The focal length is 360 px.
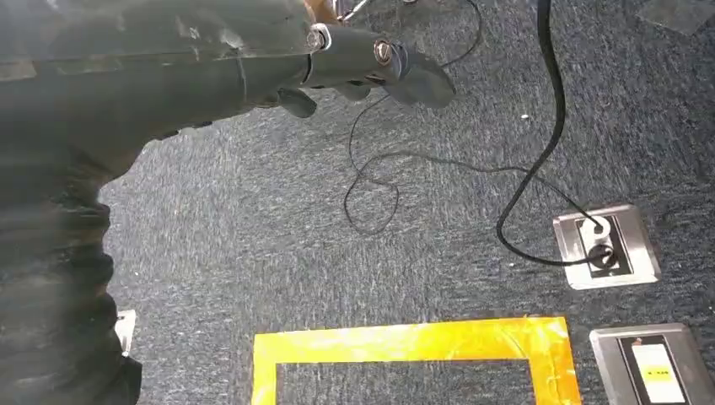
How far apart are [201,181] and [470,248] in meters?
0.76

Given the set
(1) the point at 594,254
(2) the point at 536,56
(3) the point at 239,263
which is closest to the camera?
(1) the point at 594,254

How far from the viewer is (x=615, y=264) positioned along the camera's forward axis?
0.52m

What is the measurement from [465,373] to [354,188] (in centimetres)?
40.0

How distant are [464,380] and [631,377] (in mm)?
223

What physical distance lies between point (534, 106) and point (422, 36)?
1.020ft

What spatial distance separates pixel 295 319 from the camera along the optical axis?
73.9 cm

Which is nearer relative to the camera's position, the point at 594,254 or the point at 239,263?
the point at 594,254

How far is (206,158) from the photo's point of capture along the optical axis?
101.8cm

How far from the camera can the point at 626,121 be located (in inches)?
22.21

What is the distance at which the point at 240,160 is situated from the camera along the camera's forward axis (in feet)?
3.12

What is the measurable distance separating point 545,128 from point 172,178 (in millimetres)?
989

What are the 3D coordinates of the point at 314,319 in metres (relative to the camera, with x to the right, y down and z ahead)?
(-0.097, 0.229, 0.718)

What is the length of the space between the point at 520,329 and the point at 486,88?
43.8 centimetres

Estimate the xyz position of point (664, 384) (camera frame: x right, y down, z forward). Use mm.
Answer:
(385, 230, 457)

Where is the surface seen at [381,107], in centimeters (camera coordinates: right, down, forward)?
(3.9, -21.2, 79.2)

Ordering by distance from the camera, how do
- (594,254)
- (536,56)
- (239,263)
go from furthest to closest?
1. (239,263)
2. (536,56)
3. (594,254)

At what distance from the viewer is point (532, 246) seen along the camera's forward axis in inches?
22.57

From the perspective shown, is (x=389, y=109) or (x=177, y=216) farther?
(x=177, y=216)

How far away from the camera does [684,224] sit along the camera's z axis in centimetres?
49.4

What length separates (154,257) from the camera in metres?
1.00

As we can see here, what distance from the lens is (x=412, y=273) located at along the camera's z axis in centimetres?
65.2

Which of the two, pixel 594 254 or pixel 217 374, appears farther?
pixel 217 374
